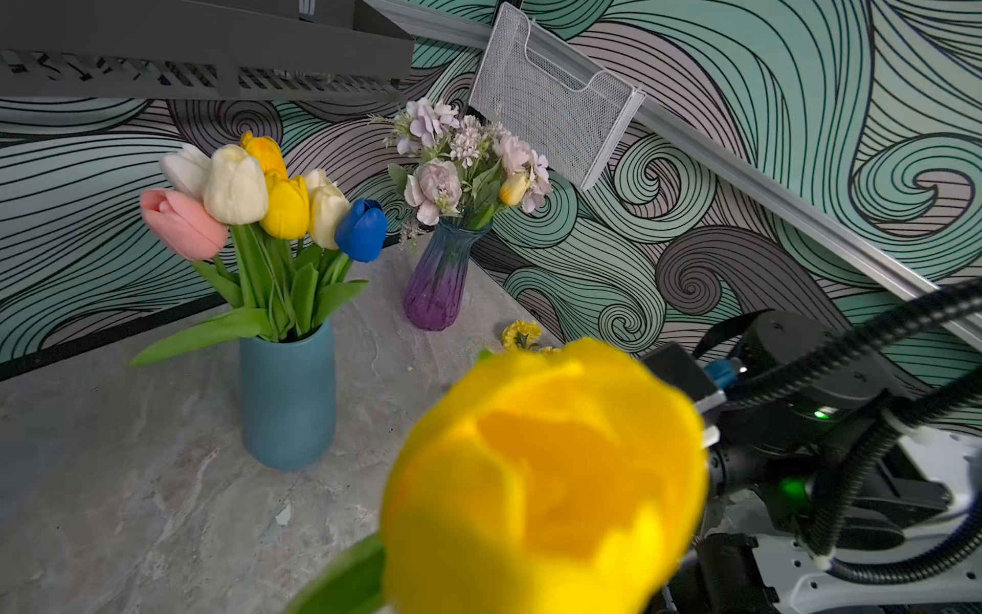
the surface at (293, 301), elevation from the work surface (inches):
9.6
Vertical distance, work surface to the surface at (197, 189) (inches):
12.9
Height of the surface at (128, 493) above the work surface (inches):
0.0
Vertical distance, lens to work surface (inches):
19.0
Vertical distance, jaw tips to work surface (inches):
15.2
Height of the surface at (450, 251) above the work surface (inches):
6.5
